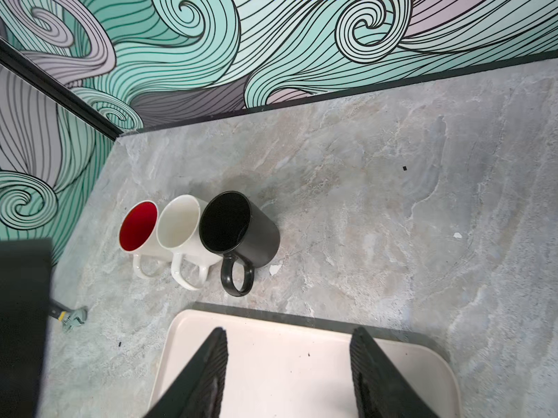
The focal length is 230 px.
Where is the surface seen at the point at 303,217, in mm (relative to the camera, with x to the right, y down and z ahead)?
(41, 13, 375)

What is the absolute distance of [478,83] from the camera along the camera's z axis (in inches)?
13.79

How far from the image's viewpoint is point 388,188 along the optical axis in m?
0.34

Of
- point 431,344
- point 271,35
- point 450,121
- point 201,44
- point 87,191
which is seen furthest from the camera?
point 87,191

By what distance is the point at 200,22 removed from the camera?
413 mm

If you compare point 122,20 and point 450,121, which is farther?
point 122,20

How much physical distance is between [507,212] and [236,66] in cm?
49.4

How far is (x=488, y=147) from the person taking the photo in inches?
12.20

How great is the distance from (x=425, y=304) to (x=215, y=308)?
292 millimetres

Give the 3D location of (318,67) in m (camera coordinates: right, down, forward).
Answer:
(0.076, -0.253, 0.443)

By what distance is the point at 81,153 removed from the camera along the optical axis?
25.91 inches

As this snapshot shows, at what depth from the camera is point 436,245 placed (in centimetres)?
29.1

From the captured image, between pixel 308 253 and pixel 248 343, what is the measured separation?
14.4cm

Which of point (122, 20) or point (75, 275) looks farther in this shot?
point (75, 275)

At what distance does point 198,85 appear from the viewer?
52.9 centimetres

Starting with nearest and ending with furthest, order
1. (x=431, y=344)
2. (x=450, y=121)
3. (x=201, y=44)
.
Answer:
(x=431, y=344)
(x=450, y=121)
(x=201, y=44)

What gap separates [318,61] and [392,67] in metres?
0.13

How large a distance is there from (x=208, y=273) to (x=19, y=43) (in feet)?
2.02

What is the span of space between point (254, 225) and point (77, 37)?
532 mm

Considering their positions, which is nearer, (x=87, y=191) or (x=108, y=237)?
(x=108, y=237)

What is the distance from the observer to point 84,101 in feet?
2.11

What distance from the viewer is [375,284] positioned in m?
0.30

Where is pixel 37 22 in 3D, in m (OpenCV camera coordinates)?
(-0.463, -0.334, 0.464)
